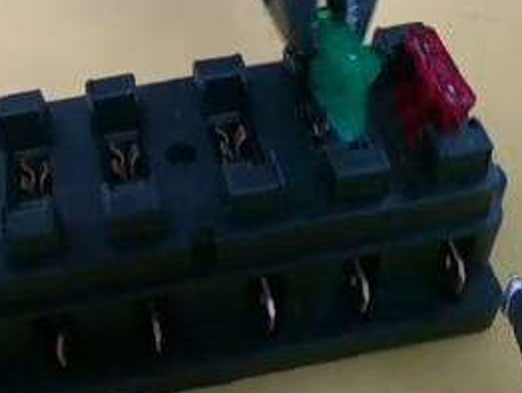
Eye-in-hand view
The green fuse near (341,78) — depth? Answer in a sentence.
I'd estimate 0.11 metres.
